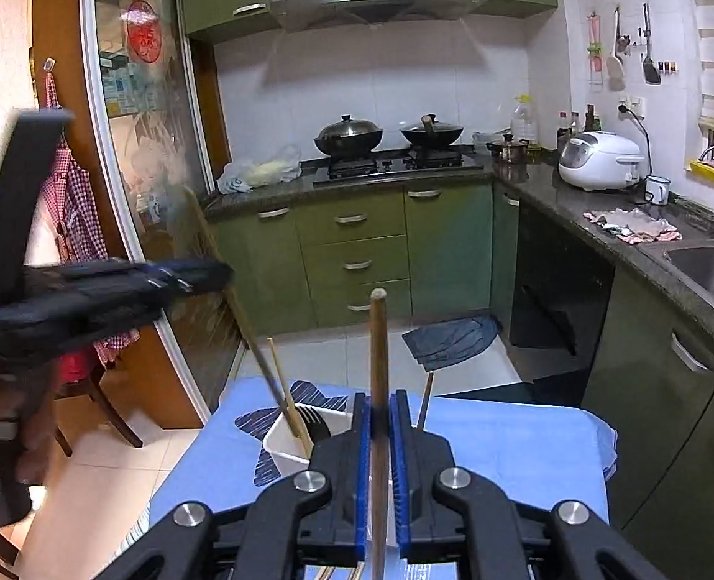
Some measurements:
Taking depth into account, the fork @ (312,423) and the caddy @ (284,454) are 6.0cm apart.
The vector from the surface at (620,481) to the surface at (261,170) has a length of 188.0cm.
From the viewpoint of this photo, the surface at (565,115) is 146.9cm away.
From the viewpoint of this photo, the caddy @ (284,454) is 31.1cm away.
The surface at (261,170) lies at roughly 175.5cm from the camera.
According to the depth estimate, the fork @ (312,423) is 36.7cm from the camera.
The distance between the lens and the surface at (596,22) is 114.5cm.
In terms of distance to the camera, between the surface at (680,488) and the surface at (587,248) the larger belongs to the surface at (587,248).
